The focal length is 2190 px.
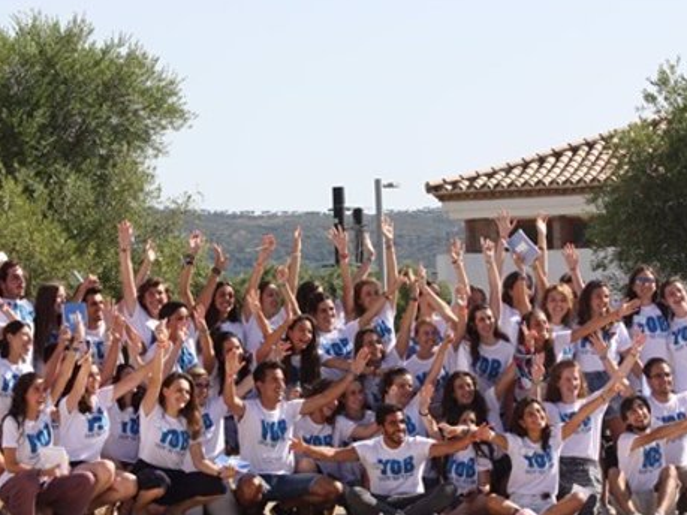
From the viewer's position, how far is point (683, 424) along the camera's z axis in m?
15.3

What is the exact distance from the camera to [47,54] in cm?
3054

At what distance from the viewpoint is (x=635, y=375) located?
1607cm

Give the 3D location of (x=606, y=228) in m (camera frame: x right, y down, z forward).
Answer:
(3.34, -0.37, 27.76)

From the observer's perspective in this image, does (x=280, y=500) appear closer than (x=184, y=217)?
Yes

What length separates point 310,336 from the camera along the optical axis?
15.7 m

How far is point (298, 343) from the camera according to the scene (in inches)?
617

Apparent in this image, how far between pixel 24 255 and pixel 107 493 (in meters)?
12.1

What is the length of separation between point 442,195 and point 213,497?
84.5 ft

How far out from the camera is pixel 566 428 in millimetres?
15022

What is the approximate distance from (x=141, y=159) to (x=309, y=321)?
15.5 metres

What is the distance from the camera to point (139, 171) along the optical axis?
3025cm

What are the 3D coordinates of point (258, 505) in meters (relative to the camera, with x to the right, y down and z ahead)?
(-0.59, 1.71, 15.16)

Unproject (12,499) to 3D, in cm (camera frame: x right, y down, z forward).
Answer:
(-216, 158, 1438)

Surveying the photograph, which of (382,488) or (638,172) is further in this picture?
(638,172)

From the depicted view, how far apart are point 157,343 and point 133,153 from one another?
1620 cm

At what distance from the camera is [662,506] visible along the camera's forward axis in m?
15.0

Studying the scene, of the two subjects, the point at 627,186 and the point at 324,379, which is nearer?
the point at 324,379

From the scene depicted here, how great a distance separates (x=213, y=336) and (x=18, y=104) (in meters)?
14.6

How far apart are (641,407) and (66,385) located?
3.98 m

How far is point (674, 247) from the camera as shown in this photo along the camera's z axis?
26.5 meters
